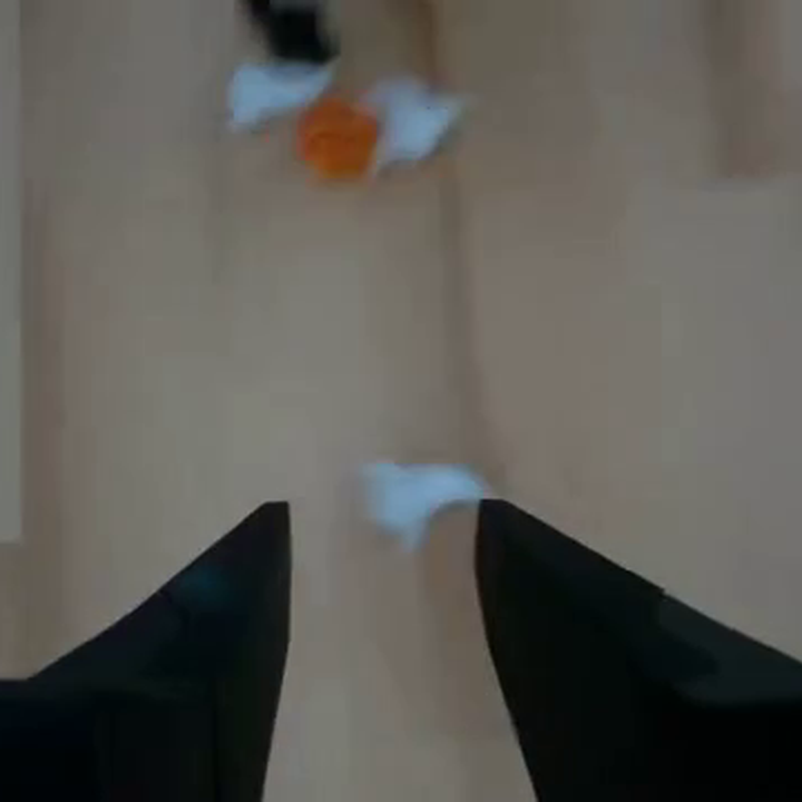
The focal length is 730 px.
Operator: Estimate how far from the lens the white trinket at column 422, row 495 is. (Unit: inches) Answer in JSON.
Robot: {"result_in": 7.5}
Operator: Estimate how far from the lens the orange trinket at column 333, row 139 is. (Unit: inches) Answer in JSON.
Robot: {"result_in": 8.5}
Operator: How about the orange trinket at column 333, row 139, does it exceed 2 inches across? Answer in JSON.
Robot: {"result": false}
